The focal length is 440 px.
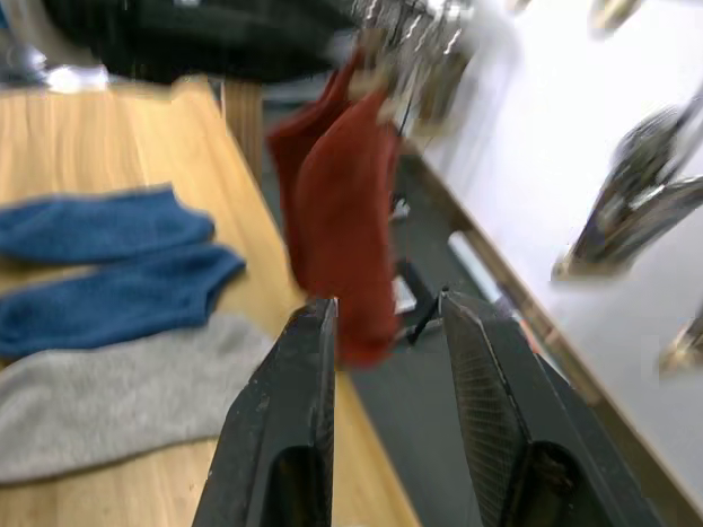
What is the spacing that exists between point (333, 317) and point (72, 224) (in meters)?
0.373

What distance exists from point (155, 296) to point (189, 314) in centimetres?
3.6

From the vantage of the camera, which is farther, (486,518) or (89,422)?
(89,422)

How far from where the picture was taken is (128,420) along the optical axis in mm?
277

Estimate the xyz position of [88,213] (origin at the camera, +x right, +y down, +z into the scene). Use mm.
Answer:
(-233, -44, 389)

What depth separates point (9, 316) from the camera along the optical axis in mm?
304

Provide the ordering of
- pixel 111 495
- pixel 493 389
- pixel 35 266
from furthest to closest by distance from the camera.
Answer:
pixel 35 266 → pixel 111 495 → pixel 493 389

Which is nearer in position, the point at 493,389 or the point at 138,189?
the point at 493,389

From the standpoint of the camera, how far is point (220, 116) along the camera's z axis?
1.839ft

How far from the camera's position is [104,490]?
0.255 meters

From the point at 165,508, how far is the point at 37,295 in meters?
0.181

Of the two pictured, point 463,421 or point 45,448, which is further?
point 45,448

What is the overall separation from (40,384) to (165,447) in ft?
0.291

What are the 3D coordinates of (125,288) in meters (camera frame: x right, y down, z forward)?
(-0.175, 0.019, 0.342)

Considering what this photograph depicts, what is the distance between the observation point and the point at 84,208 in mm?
392

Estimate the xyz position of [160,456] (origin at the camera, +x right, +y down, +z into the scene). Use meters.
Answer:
(-0.118, 0.119, 0.272)

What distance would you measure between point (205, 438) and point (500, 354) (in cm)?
25.9

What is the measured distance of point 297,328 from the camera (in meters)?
0.082

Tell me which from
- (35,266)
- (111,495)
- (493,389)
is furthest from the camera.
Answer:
(35,266)

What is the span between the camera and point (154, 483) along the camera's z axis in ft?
0.860

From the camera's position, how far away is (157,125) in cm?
52.4

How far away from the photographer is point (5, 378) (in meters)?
0.272

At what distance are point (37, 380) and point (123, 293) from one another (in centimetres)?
8.3
